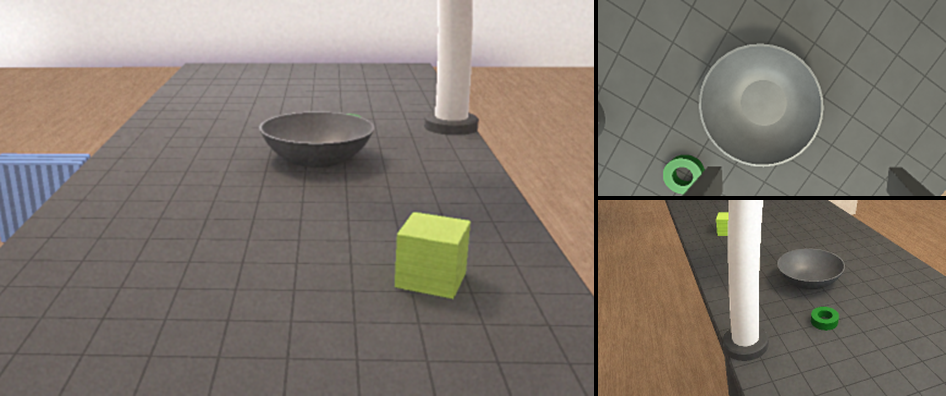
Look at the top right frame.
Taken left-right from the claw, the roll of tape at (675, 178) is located 8 inches to the left.
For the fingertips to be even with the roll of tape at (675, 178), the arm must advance 10 inches.
